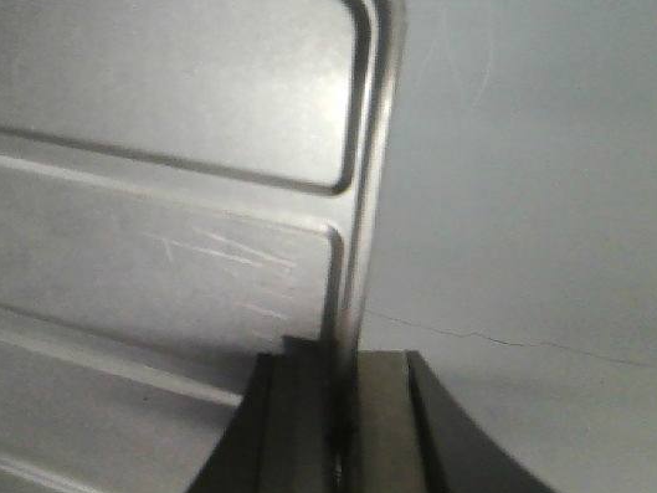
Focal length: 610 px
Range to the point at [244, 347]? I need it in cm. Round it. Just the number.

12

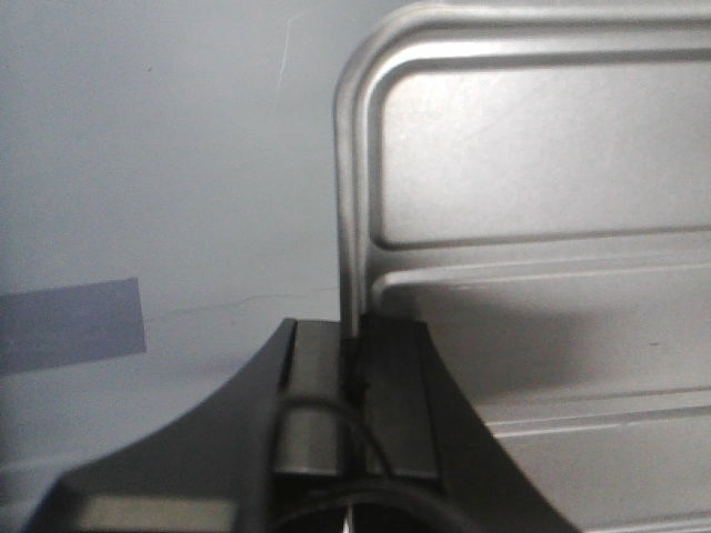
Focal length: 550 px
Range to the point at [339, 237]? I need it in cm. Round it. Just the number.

12

